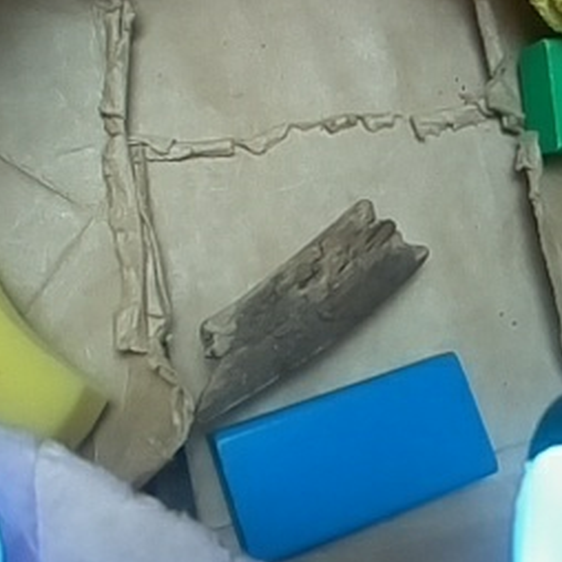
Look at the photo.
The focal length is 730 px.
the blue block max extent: 62 mm.
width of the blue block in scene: 31 mm.
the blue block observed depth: 167 mm.
